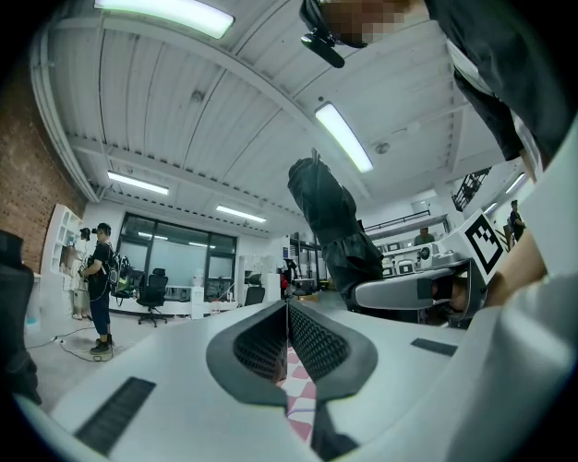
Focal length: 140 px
Give me the range from the camera to the surface at x=326, y=154.
About 6.7 feet
Which is the more distant of the surface at x=413, y=205 and the surface at x=361, y=136?
The surface at x=413, y=205
Depth reading at the surface at x=236, y=250?
About 15.3 feet
